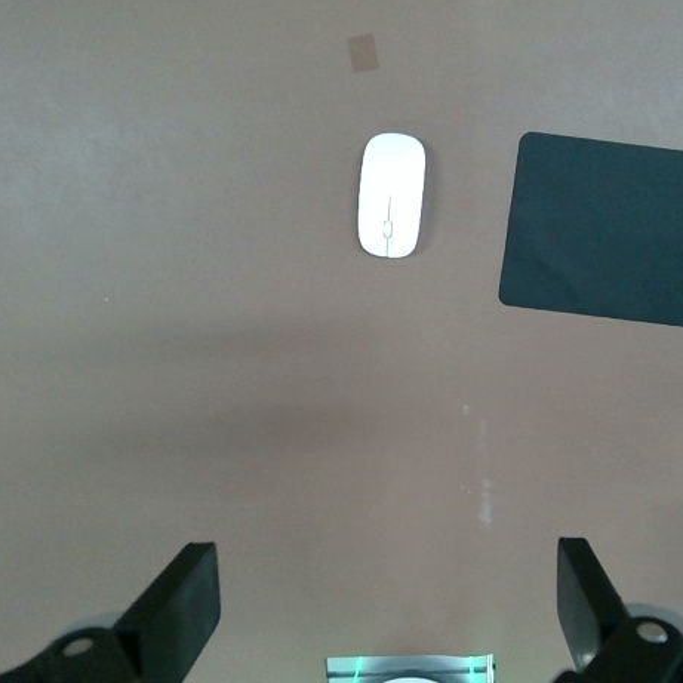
Is the white mouse inside 81 centimetres of the manipulator's finger tips?
A: Yes
B: No
Answer: A
